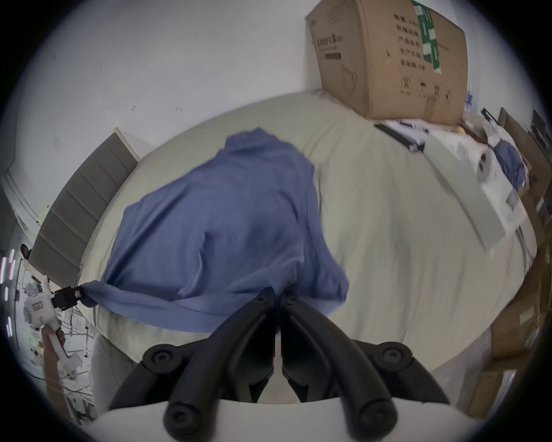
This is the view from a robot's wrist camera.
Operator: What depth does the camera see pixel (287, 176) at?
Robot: 307 millimeters
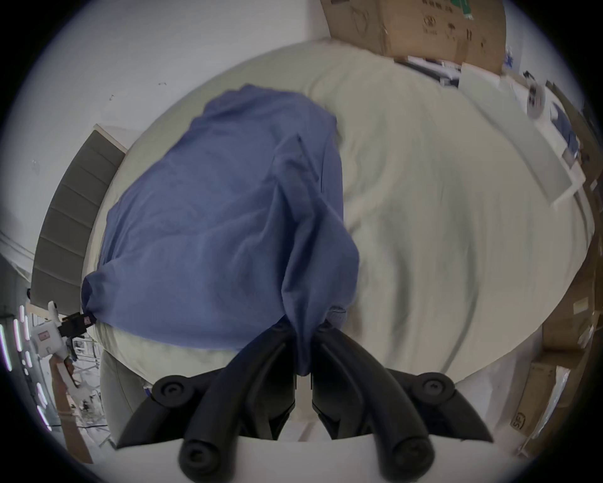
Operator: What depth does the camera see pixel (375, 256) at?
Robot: 122 millimeters
